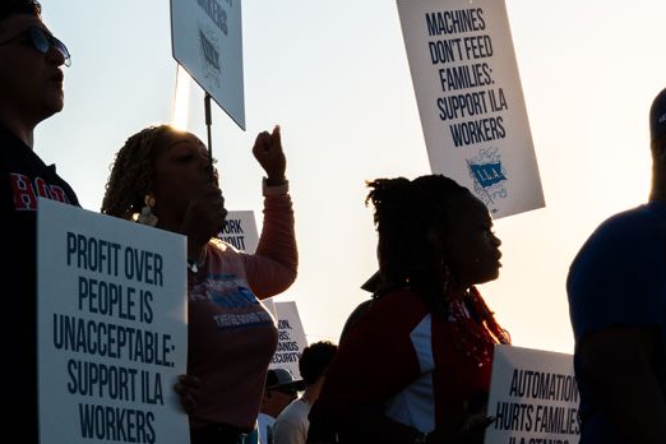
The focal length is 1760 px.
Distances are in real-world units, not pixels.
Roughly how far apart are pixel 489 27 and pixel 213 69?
3108 millimetres

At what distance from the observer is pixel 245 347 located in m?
5.49

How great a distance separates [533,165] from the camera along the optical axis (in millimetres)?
9103

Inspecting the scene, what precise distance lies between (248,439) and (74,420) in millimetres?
1928

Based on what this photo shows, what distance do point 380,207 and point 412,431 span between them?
0.93 metres

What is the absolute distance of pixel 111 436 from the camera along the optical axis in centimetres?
395

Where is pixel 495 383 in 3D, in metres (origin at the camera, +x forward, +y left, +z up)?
(5.52, -0.50, -0.50)

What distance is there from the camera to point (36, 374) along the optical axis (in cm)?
372

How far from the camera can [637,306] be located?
4.02m

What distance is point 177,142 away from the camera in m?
5.60

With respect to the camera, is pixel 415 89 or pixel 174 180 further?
pixel 415 89

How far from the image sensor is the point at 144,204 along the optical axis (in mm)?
5609

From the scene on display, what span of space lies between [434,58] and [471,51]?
0.21 meters

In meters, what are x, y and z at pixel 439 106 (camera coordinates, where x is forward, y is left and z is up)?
(9.15, -0.55, 0.60)

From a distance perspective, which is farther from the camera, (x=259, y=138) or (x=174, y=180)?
(x=259, y=138)

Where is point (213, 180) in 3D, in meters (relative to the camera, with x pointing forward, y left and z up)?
(5.64, 0.38, 0.13)

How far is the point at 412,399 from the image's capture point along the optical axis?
5667mm

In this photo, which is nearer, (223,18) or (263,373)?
(263,373)

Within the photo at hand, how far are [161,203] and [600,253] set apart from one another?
1844mm

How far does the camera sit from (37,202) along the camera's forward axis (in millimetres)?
3812

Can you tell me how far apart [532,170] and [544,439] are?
11.7 feet

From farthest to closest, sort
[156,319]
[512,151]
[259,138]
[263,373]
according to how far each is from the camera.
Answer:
[512,151], [259,138], [263,373], [156,319]

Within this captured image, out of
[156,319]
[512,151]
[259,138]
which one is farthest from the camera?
[512,151]
